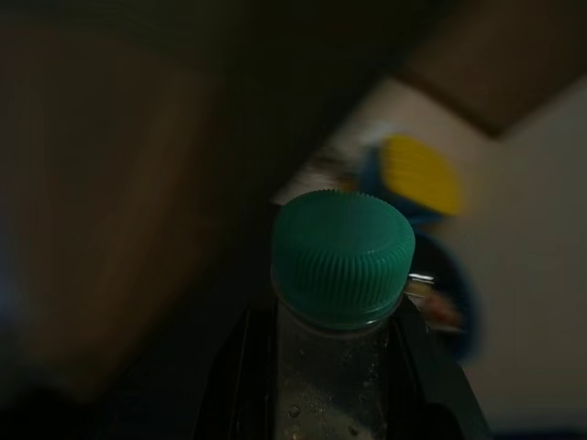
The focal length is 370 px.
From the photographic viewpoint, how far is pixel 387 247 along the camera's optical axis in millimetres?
70

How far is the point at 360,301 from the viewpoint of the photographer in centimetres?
6.9

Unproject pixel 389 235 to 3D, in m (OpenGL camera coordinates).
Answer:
(0.019, -0.004, -0.072)

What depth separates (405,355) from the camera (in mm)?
75

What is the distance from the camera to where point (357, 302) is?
6.9 cm

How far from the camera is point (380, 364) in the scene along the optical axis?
8.2 centimetres

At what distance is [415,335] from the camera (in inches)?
3.02

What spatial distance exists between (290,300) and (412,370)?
0.090ft

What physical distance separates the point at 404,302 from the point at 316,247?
0.104 ft

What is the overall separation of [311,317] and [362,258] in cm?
1.6

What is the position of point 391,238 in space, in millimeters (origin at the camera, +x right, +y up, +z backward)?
(19, -5, -72)

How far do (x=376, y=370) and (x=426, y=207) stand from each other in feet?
2.684

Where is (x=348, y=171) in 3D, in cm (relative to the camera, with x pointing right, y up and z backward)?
(13.8, 10.6, -91.5)

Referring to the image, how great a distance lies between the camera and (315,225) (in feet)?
0.239

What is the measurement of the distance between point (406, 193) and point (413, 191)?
0.024 m

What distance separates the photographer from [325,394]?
0.269 ft

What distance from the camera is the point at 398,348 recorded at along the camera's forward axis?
7.7 centimetres
